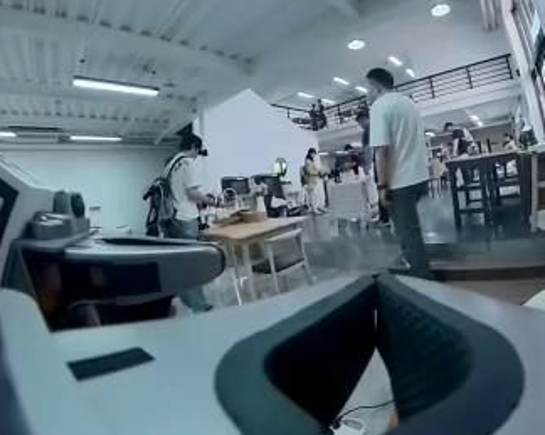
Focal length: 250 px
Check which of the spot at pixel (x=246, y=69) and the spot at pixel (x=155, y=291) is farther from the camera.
The spot at pixel (x=246, y=69).
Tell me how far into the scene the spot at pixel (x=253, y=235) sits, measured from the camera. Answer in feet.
6.6ft.
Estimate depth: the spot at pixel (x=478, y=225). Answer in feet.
6.8ft.
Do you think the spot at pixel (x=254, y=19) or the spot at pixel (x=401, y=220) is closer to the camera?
The spot at pixel (x=401, y=220).
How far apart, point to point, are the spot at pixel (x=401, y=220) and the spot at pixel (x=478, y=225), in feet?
4.6ft.
